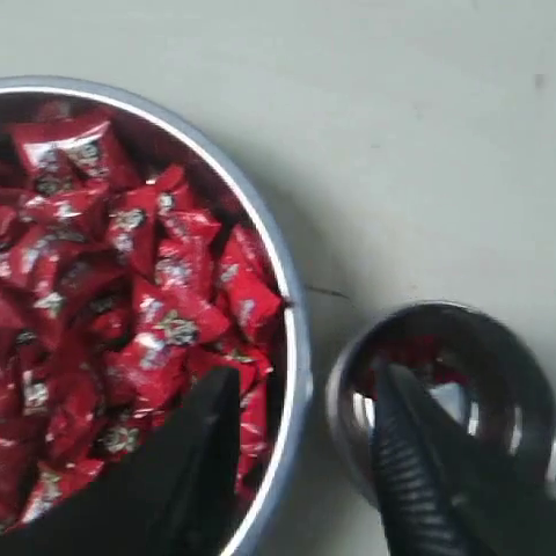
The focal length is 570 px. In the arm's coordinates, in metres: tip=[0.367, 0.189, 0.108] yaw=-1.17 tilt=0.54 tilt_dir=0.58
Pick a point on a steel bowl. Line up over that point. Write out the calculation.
Steel bowl: at (156, 138)
Going straight down, the gripper lands at: (322, 389)
Gap right in the picture: about -0.074 m
Gap up in the picture: about 0.099 m
Picture right, in the arm's axes = (cos(yaw), sin(yaw)) = (cos(-1.17), sin(-1.17)) = (0.390, -0.921)
Picture up, in the arm's axes = (-sin(yaw), cos(yaw)) = (0.921, 0.390)
Move = gap right * picture right + gap up * picture up = -0.074 * (0.390, -0.921) + 0.099 * (0.921, 0.390) = (0.062, 0.107) m
Target = tip + move = (0.367, 0.189) + (0.062, 0.107) = (0.429, 0.296) m
Length of the move = sqrt(0.062^2 + 0.107^2) = 0.124 m
Lined up before moving (within 0.02 m)? 0.124 >= 0.02, so no
